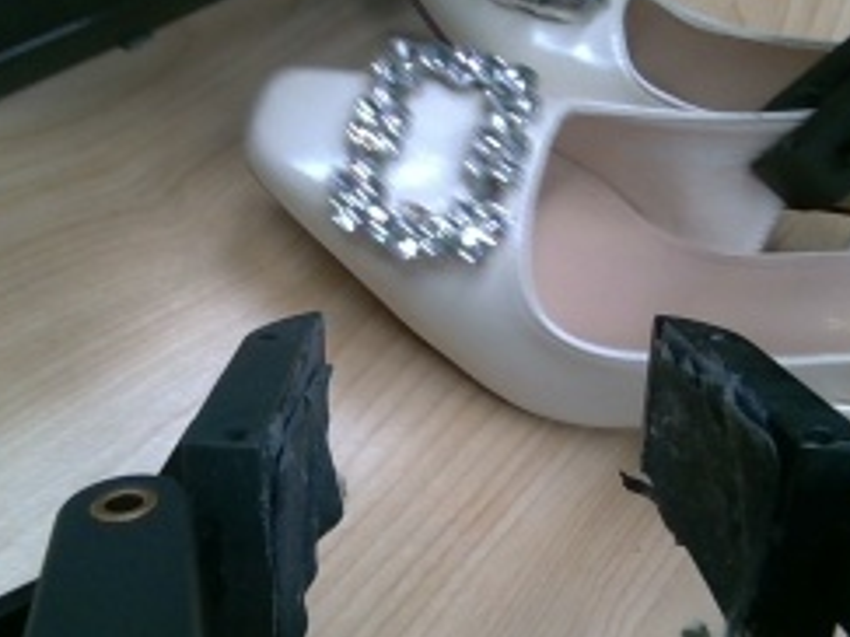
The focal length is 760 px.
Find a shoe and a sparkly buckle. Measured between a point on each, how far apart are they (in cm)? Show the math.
Shoe: at (564, 229), depth ≈ 21.3 cm
Sparkly buckle: at (414, 232), depth ≈ 18.1 cm
Gap across the image ≈ 4.3 cm
Depth gap = 21.3 − 18.1 = 3.2 cm
Total distance = √(gap across the image² + depth gap²) = √(4.3² + 3.2²) = 5.4 cm
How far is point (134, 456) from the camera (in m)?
0.174
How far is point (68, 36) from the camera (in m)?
0.206
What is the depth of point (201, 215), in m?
0.206
